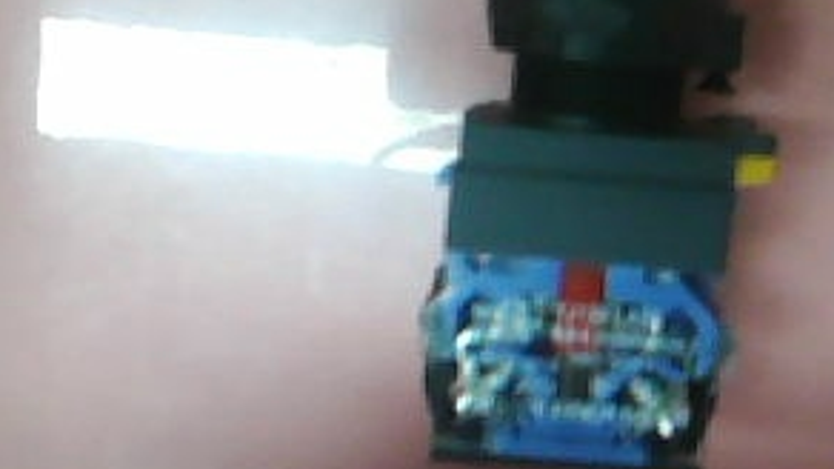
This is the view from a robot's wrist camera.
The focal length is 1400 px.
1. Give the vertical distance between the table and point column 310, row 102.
It's 0 mm up.
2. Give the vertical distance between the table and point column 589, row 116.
It's 28 mm up.
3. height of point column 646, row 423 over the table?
Its height is 30 mm.
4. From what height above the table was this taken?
The camera is at 188 mm.
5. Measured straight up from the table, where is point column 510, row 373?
Its height is 30 mm.
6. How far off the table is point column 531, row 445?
Its height is 29 mm.
